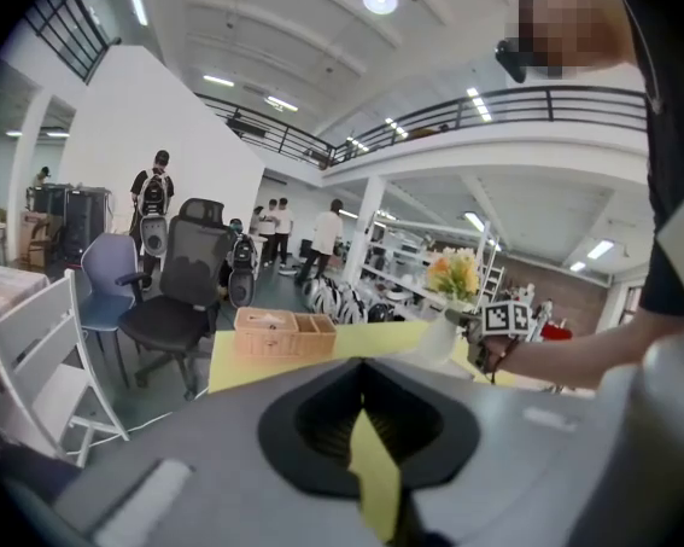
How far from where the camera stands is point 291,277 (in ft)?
13.444

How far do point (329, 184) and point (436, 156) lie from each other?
3057mm

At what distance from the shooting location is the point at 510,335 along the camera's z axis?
263 millimetres

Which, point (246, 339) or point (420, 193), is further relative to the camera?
point (420, 193)

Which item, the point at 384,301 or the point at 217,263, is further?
the point at 384,301

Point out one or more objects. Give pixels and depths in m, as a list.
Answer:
- flowers (455, 275): 0.401 m

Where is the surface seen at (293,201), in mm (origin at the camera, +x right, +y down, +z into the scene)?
(-1526, -2248, 5401)

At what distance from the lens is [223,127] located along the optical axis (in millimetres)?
2146

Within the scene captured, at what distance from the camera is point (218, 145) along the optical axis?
2.225m

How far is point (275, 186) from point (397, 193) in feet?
11.432

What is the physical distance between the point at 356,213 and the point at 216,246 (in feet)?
19.337

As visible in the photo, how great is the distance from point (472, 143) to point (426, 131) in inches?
46.56

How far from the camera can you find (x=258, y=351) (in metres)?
0.509

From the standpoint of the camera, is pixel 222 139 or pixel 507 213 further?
pixel 507 213

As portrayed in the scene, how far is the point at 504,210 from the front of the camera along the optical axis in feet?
9.585

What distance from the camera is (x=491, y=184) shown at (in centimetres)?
229.9

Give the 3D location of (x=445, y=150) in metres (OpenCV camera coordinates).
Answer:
(1.345, -1.639, 1.897)

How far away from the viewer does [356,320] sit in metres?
2.153
